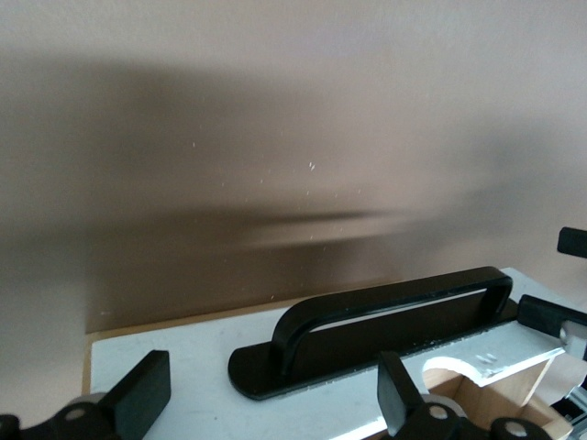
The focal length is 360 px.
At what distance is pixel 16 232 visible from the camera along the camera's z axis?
0.230m

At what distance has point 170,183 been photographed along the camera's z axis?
26.2cm

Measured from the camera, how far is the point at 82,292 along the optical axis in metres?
0.270

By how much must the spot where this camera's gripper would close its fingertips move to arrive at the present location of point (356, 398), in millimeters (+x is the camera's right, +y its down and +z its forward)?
(44, 36, 35)

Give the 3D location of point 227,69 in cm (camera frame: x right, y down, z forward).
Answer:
(-4.8, -10.6, 24.3)

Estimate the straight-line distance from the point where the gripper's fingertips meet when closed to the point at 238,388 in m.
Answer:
0.042

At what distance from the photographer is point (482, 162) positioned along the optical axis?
0.422 meters

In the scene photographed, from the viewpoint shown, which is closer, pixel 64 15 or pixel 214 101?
pixel 64 15

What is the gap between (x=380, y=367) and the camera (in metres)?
0.144

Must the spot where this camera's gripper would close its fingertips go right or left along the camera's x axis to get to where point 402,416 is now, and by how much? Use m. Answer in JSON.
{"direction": "right", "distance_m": 0.044}

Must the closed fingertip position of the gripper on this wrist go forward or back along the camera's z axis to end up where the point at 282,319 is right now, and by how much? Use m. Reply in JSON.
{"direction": "forward", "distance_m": 0.043}

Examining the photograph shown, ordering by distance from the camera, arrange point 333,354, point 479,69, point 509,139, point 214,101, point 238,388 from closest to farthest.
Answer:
point 238,388 < point 333,354 < point 214,101 < point 479,69 < point 509,139

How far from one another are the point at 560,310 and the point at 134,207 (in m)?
0.338

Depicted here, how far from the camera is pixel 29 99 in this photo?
0.661 feet

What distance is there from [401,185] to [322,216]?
9.6cm

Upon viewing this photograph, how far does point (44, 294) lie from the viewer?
257 mm

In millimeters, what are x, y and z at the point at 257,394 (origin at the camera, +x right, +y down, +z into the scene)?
(-21, 90, 187)

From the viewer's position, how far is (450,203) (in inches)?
16.89

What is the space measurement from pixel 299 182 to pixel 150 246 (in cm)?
13.4

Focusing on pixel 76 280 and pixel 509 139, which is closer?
pixel 76 280

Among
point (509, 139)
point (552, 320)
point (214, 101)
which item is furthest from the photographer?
point (509, 139)

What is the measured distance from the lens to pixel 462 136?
1.256ft

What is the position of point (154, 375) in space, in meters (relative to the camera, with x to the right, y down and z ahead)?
(-0.055, 0.059, 0.137)

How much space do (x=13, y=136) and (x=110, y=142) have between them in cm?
5.1

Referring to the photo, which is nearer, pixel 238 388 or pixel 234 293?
pixel 238 388

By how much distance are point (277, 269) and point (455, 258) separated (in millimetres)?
277

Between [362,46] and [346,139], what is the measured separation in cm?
7.6
